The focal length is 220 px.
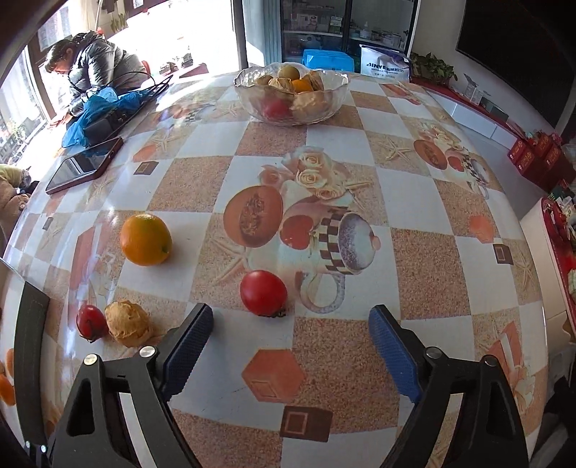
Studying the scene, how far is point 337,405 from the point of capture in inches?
3.63

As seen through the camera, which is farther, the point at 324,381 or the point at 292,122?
the point at 292,122

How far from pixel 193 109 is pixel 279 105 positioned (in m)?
0.148

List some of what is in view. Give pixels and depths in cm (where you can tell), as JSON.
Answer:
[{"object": "glass bowl", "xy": [335, 81]}, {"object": "husked fruit", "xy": [130, 328], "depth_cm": 9.0}, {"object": "smaller tomato", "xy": [90, 321]}, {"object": "red tomato", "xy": [264, 293], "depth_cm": 10.4}]

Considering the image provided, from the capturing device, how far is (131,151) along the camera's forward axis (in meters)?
0.198

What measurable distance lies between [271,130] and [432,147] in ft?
0.605

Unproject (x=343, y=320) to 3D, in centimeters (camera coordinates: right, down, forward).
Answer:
(2.9, 4.1, 11.5)

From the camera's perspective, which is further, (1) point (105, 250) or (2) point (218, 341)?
(1) point (105, 250)

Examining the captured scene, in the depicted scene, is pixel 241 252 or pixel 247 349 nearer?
pixel 247 349

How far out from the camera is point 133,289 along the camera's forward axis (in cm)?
12.0

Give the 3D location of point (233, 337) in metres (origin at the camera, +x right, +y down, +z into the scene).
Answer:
(-0.030, 0.049, 0.110)

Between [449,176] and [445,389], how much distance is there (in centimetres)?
20.9

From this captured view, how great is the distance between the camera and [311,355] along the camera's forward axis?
0.106 meters

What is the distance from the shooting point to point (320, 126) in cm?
20.9

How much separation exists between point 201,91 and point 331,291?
354mm

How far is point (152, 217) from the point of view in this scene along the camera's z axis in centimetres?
11.6

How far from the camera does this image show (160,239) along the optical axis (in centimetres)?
11.5

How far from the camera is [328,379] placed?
0.099 meters
